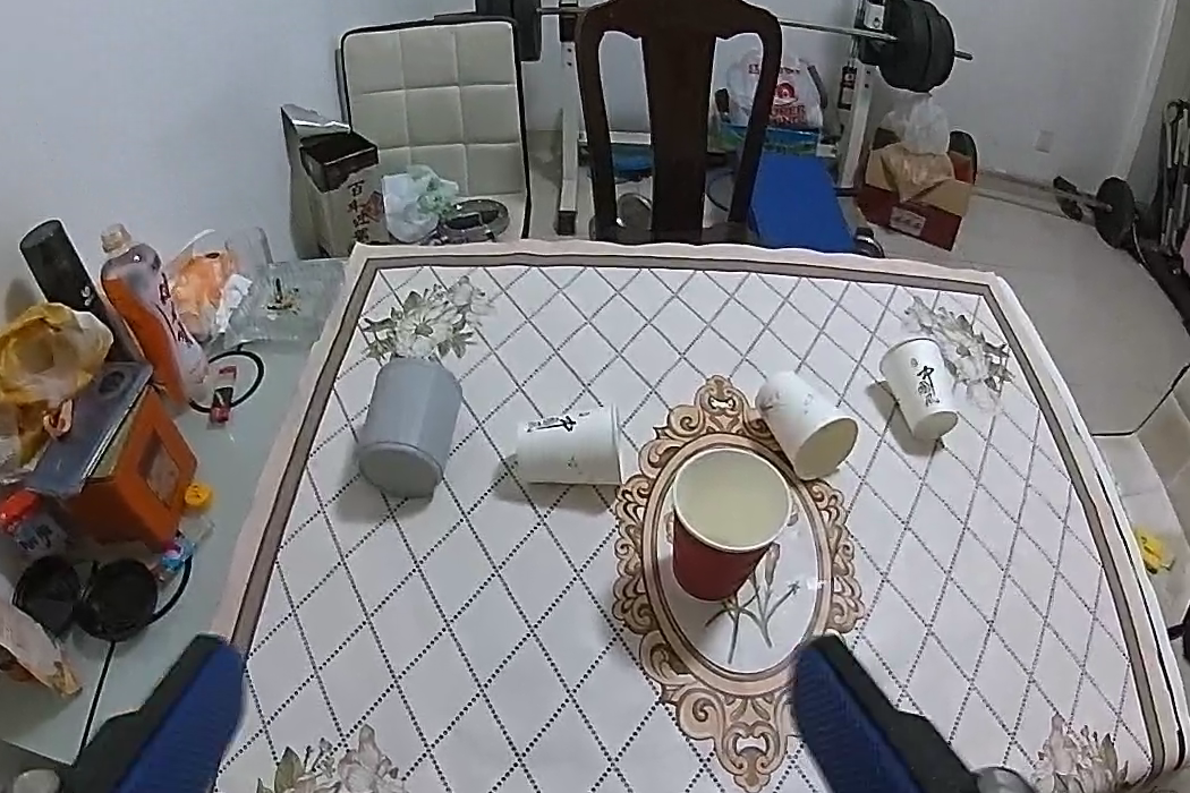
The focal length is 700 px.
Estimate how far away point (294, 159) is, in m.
1.216
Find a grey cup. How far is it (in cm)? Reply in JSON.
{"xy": [404, 441], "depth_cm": 58.1}
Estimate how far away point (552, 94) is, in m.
2.274
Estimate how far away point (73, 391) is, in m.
0.573
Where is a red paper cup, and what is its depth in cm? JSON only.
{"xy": [731, 502], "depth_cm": 47.5}
